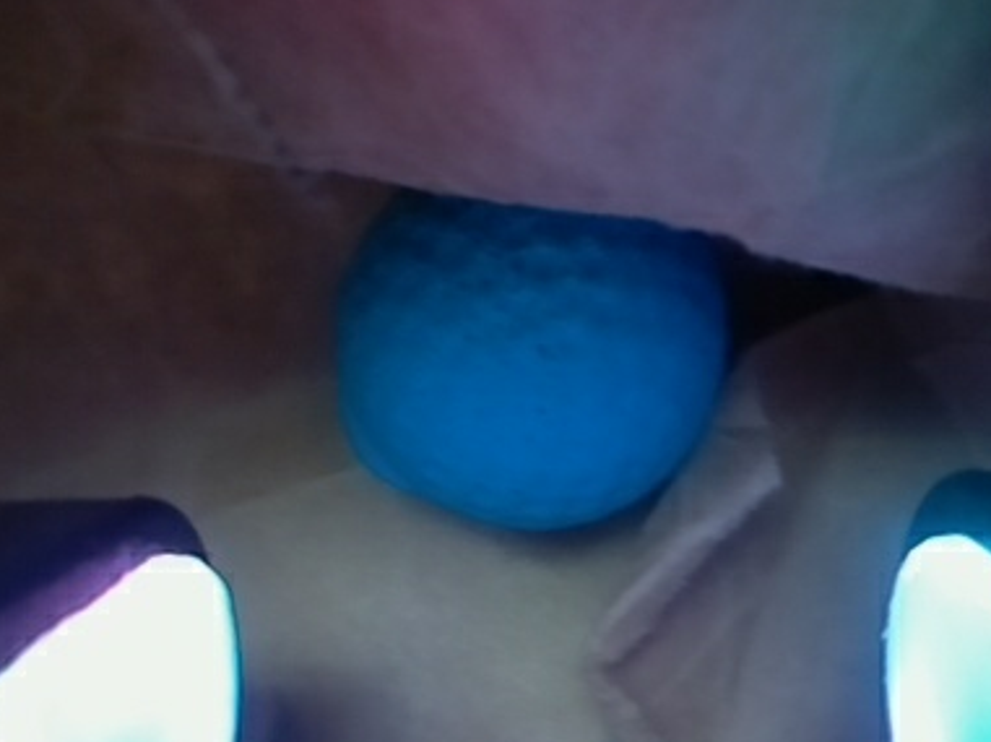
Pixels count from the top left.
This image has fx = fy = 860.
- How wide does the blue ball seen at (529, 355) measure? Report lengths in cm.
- 4.1 centimetres
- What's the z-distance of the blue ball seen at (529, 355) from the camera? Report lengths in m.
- 0.083 metres
